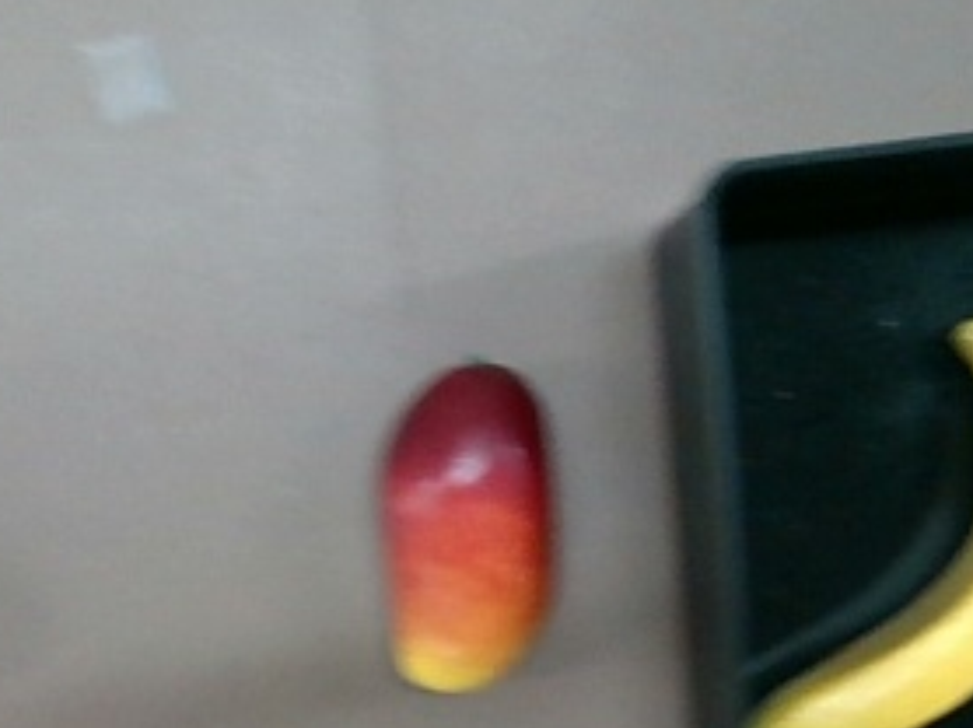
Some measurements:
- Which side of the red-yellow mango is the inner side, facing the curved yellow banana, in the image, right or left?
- right
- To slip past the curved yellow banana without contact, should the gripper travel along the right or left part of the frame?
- left
